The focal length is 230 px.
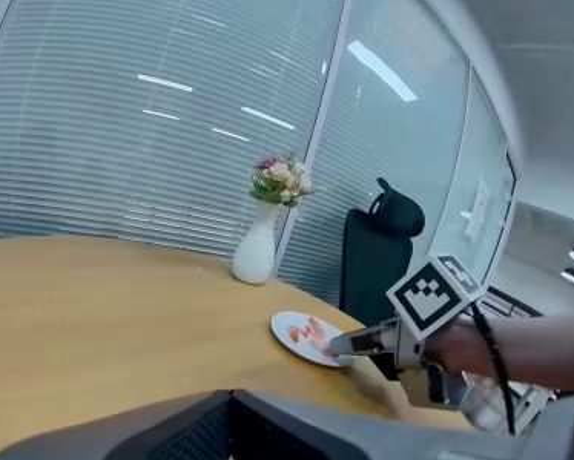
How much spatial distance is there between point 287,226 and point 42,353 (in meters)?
0.778

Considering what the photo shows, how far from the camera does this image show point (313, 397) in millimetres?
236

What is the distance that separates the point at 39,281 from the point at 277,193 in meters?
0.472

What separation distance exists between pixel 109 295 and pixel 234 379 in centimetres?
23.2

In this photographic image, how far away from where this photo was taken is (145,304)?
0.291m

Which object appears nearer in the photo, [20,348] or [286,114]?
[20,348]

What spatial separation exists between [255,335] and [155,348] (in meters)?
0.157

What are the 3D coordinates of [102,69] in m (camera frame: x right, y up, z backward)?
(-0.466, 0.480, -0.463)

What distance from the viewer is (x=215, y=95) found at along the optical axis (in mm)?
647

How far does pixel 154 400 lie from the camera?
147 mm

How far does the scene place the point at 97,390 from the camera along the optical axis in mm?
125

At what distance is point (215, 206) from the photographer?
71.5 cm

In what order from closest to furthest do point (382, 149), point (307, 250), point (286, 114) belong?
point (286, 114), point (307, 250), point (382, 149)

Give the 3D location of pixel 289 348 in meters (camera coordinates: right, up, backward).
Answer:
(0.010, -0.176, -0.323)

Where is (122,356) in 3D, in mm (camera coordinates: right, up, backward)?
(-168, -132, -177)

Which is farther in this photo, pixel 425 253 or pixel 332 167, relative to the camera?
pixel 425 253

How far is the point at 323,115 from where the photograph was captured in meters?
0.828

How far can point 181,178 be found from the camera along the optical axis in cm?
64.3

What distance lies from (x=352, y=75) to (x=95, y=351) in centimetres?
110.5

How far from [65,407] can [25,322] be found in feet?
0.447

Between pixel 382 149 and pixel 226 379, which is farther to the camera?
pixel 382 149

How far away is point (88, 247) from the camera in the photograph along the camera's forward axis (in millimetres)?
408

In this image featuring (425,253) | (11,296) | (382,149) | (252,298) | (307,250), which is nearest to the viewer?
(11,296)
